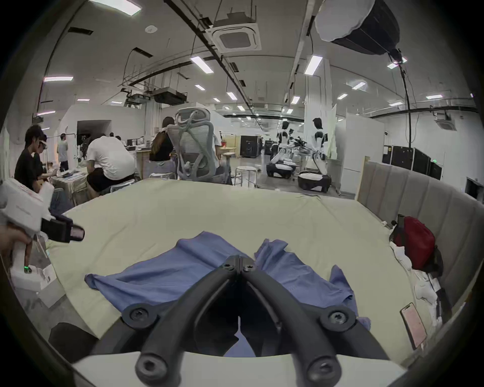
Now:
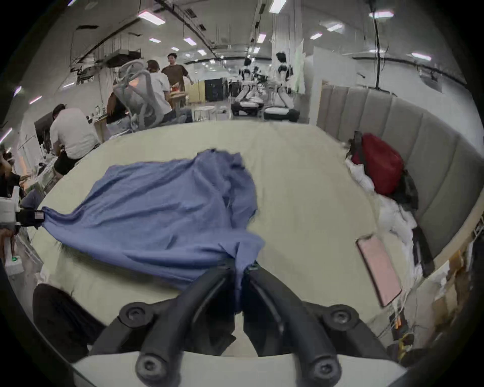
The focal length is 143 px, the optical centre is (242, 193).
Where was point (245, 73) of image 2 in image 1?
[283, 136]
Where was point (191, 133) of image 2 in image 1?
[250, 202]
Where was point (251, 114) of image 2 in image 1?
[285, 177]
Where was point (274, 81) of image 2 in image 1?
[311, 147]
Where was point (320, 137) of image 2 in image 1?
[364, 215]
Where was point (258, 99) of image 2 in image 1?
[291, 161]
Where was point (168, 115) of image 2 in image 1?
[215, 170]
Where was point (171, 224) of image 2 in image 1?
hidden
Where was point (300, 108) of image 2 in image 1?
[331, 173]
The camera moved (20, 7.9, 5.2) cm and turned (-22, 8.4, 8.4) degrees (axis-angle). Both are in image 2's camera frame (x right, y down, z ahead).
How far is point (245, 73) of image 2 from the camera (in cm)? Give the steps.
Match in image 1: (283, 136)
Lens distortion: too large to triangulate
Depth by eye: about 259.9 cm
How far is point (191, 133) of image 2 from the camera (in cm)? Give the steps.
Match in image 1: (250, 202)
Lens distortion: too large to triangulate
Depth by eye: about 74.0 cm
